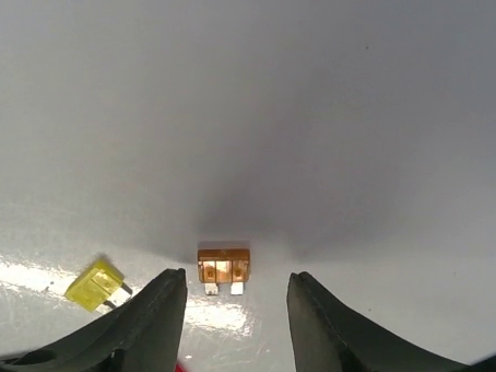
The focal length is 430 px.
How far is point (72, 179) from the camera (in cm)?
14.5
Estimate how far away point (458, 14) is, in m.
0.131
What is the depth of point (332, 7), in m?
0.129
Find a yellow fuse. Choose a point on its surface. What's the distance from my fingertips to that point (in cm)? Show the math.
Where the fingertips would meet: at (228, 280), depth ≈ 14.9 cm
Yellow fuse: at (102, 279), depth ≈ 15.9 cm
Forward = object depth − fingertip depth = 15.9 − 14.9 = 1.0 cm
Right of the fingertips ≈ -4.7 cm
Down from the fingertips ≈ 0.1 cm
Distance = √(forward² + right² + down²) = √(1.0² + (-4.7)² + 0.1²) = 4.8 cm
